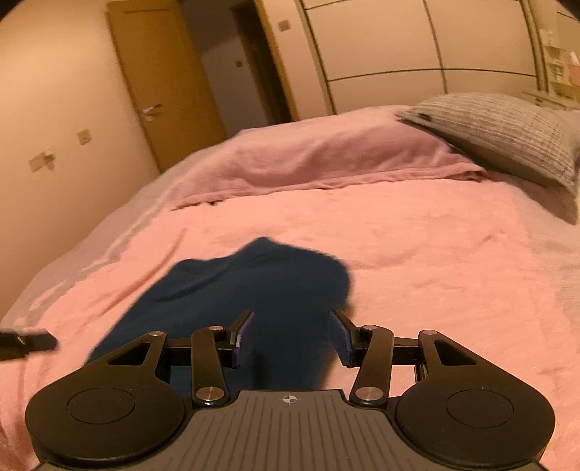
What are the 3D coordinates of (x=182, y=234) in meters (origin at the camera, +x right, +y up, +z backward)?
(-0.222, 0.032, -0.567)

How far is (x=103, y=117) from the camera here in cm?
139.0

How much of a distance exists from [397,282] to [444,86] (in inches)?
76.19

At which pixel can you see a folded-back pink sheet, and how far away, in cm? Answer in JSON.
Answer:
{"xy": [326, 159], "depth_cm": 56.2}

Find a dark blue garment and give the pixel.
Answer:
(254, 283)

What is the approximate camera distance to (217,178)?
666 millimetres

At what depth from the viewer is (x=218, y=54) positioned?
8.768ft

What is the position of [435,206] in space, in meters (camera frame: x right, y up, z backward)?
(0.248, 0.069, -0.384)

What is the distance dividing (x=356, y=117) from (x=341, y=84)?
1.420m

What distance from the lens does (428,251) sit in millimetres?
313

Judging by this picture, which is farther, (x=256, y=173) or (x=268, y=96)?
(x=268, y=96)

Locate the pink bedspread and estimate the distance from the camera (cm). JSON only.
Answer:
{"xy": [399, 254], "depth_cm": 32.7}

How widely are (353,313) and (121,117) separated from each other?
200.2 centimetres

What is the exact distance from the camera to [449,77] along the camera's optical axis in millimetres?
1354

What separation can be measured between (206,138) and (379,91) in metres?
1.411

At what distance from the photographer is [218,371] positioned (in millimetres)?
68

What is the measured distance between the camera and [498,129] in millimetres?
336

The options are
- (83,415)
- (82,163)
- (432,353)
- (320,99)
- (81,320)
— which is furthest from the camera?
(320,99)

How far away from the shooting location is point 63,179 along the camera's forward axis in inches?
48.20

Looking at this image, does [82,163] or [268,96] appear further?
[268,96]

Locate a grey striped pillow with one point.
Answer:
[508, 127]
